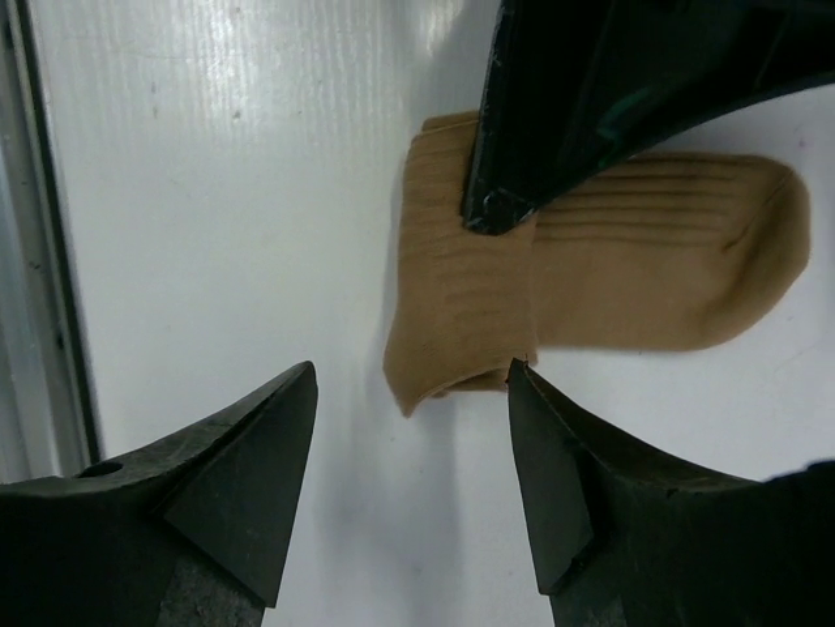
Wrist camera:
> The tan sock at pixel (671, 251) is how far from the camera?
It's 19.7 cm away.
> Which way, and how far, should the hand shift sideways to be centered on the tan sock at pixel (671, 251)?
About 9.9 cm to the right, I think.
